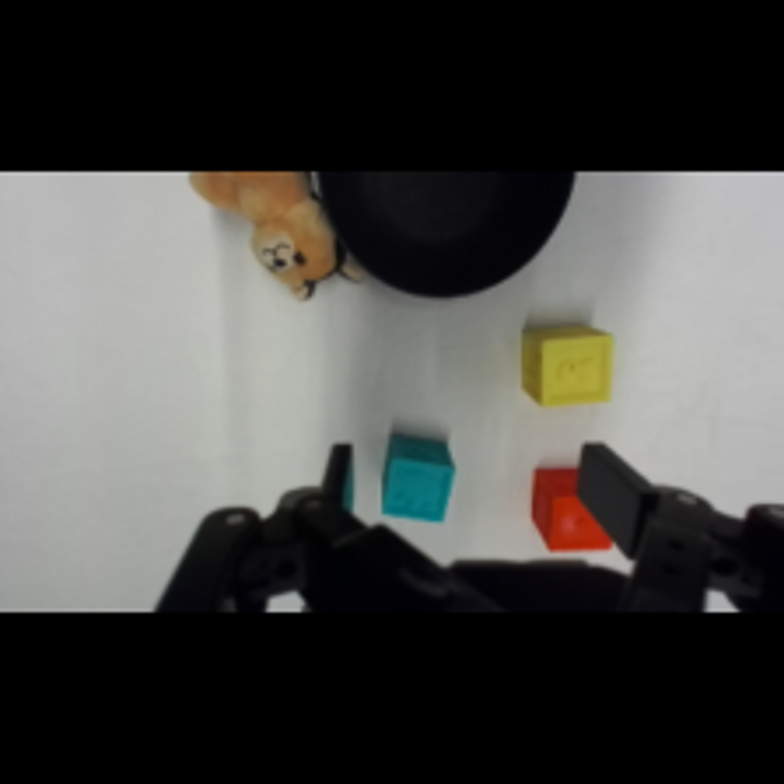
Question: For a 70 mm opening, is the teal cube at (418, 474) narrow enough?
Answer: yes

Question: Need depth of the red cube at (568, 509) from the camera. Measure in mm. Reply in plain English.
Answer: I'd estimate 373 mm.

